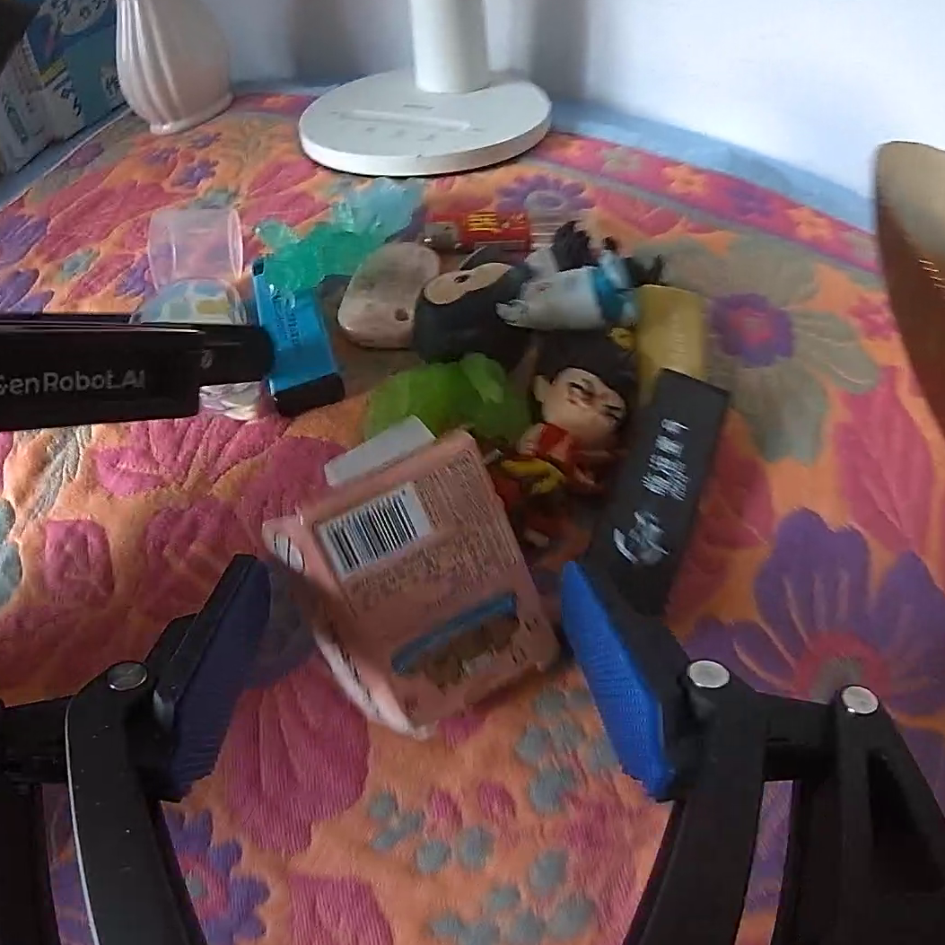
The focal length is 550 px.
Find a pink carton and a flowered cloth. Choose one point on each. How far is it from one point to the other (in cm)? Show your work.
Pink carton: at (425, 609), depth ≈ 10.9 cm
Flowered cloth: at (844, 556), depth ≈ 12.9 cm
Gap across the image ≈ 13.1 cm
Depth gap = 12.9 − 10.9 = 2.0 cm
Distance = √(gap across the image² + depth gap²) = √(13.1² + 2.0²) = 13.3 cm
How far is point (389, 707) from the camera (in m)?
0.109
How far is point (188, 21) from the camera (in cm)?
31.4
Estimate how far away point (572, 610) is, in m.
0.105
